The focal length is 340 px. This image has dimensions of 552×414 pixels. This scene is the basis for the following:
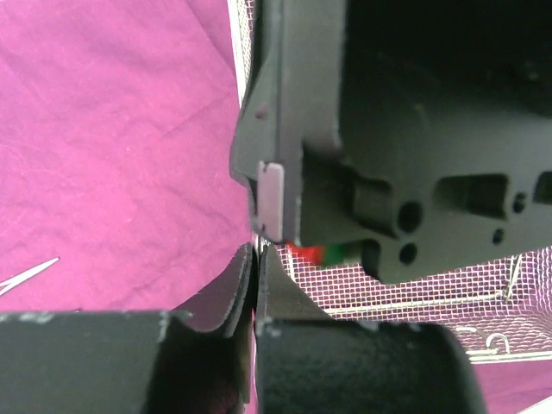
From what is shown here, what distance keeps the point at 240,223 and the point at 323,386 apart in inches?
11.87

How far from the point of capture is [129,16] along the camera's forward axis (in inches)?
12.19

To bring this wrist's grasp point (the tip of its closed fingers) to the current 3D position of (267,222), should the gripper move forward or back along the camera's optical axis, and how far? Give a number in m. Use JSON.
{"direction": "back", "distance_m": 0.107}

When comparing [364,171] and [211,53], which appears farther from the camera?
[211,53]

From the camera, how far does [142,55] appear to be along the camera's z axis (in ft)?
1.029

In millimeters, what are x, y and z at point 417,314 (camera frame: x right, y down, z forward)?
(137, 99, 321)

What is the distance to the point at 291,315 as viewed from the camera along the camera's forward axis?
7.4 cm

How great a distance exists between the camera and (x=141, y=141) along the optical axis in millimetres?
325

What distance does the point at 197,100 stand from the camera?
0.315 meters

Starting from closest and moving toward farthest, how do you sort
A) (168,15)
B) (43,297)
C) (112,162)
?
(168,15)
(112,162)
(43,297)

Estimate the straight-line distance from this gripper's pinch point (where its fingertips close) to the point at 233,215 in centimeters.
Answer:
18.2

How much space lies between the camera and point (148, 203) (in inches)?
13.10

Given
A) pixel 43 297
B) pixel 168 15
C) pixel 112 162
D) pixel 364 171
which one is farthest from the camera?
pixel 43 297

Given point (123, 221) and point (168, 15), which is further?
point (123, 221)

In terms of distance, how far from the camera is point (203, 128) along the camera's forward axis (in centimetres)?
31.8

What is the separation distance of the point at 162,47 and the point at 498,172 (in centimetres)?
33.3

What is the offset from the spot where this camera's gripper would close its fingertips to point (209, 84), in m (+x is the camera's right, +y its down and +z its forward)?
(-0.055, -0.133, 0.163)

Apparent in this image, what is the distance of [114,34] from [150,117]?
0.271ft

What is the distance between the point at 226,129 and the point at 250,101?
0.225 meters

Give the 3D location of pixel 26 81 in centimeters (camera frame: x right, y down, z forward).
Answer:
(-24.1, -12.6, 32.6)

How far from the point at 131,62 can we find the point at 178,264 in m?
0.198

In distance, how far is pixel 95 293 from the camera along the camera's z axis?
0.351 meters

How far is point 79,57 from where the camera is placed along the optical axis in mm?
319

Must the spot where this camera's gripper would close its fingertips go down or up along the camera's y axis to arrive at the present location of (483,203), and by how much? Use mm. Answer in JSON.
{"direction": "up", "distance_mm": 18}

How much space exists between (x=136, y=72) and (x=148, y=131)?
0.055 m

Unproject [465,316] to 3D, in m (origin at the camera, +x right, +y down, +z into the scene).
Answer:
(0.178, 0.099, 0.312)
